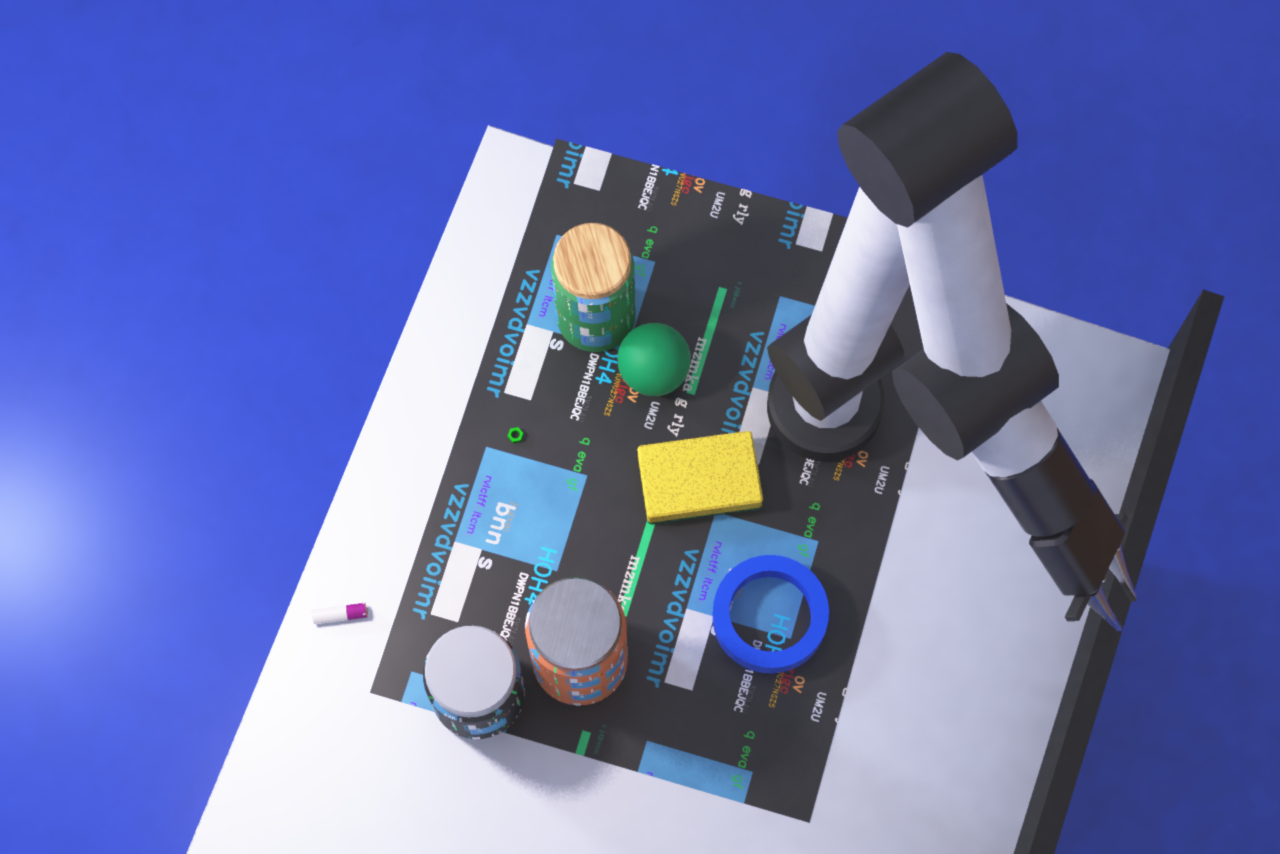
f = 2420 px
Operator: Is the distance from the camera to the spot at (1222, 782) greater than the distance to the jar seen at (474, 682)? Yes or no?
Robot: Yes
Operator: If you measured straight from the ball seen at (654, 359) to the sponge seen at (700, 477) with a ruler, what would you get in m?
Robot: 0.12 m
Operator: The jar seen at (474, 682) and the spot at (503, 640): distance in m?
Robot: 0.04 m
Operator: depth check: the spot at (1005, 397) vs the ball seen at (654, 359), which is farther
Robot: The ball seen at (654, 359)
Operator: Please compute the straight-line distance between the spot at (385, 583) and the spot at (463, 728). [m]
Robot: 0.17 m
